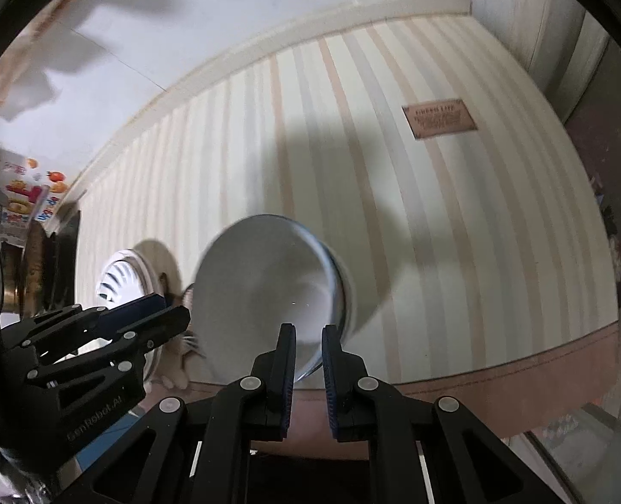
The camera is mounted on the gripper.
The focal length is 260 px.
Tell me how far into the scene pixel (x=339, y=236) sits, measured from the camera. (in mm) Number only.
252

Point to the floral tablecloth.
No floral tablecloth visible.

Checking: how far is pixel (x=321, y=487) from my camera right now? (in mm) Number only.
204

